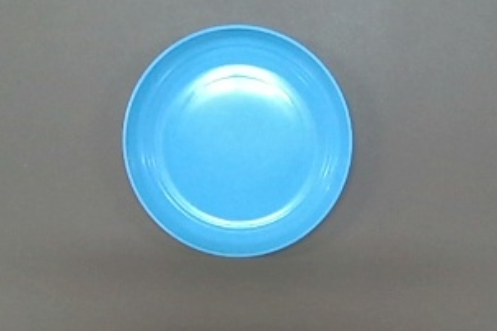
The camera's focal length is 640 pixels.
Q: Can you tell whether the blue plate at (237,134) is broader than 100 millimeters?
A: Yes
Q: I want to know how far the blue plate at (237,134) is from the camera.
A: Its depth is about 0.563 meters.
